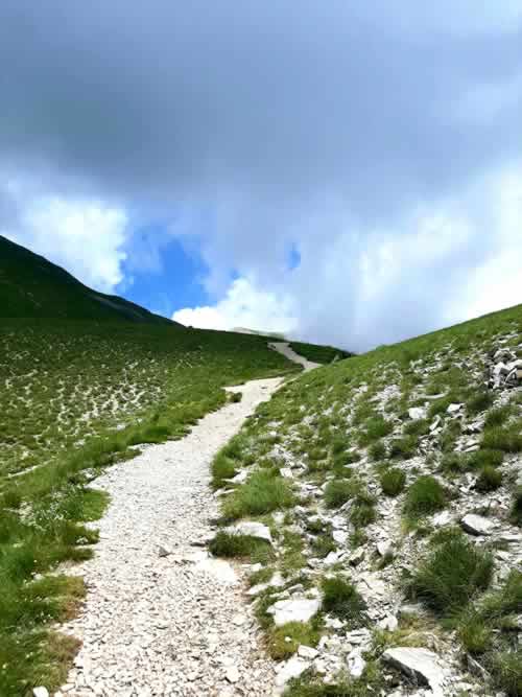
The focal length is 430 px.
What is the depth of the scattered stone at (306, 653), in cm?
655.5
